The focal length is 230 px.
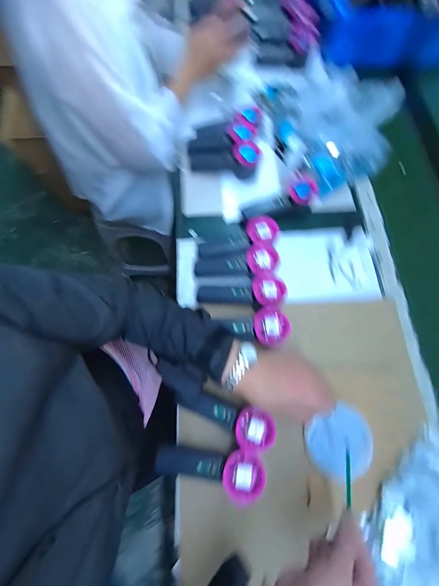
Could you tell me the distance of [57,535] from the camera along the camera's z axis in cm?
17.5

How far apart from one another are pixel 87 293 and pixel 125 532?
113.9cm

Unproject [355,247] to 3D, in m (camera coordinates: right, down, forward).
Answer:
(0.280, -0.093, 0.483)

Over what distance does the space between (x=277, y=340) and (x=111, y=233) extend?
76.6 cm

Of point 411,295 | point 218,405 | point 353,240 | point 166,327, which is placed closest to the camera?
point 166,327

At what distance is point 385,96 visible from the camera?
0.503 meters

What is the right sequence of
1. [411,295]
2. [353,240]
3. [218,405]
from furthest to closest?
[411,295]
[353,240]
[218,405]

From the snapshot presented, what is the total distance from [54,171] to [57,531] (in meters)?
1.312

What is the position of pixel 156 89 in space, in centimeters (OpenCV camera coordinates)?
(-14.0, -45.0, 51.9)

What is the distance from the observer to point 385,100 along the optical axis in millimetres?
505

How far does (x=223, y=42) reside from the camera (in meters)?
0.514

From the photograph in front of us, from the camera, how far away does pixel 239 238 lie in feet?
1.480

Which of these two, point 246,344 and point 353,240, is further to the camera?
point 353,240

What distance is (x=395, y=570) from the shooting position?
0.315 m

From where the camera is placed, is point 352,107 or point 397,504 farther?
point 352,107

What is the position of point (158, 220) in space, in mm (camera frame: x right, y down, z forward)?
(-192, -227, 740)

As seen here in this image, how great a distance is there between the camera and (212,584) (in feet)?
0.907

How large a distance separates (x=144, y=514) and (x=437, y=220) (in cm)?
142.8

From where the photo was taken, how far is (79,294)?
24.6 centimetres

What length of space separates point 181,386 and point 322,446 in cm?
24.5

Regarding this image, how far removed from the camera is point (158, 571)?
2.905 ft

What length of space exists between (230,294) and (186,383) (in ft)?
0.569

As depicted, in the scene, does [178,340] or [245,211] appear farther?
[245,211]
